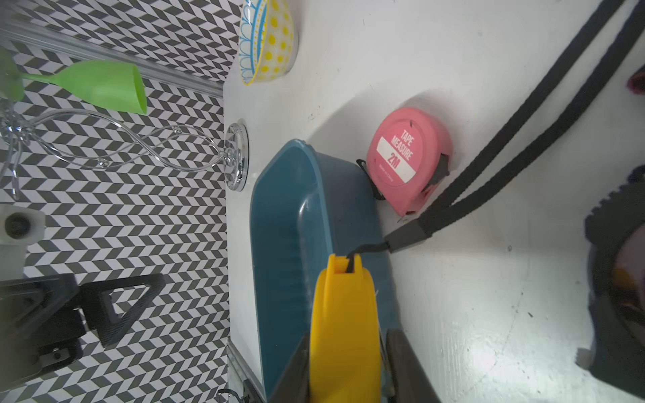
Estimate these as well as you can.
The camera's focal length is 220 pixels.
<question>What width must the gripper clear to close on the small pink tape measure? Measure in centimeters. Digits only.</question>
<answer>6</answer>
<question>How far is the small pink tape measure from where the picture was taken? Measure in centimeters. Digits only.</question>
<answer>15</answer>
